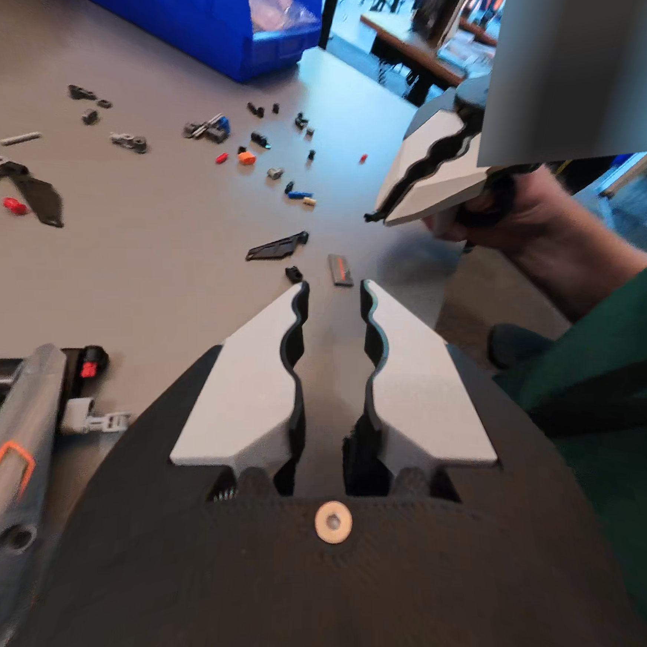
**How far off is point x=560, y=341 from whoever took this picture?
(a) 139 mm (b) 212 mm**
(b)

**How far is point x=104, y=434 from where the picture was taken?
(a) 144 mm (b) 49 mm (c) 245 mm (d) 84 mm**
(a)

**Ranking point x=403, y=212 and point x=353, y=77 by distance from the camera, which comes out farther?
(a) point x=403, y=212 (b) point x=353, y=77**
(b)

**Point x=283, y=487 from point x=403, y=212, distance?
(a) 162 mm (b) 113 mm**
(a)

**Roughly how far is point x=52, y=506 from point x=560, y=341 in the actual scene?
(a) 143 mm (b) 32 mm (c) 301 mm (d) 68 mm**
(c)

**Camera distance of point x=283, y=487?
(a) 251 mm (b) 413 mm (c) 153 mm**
(c)

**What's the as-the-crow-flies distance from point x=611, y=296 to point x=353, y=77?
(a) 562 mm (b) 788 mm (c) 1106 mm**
(a)

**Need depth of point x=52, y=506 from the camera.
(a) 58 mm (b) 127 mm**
(b)

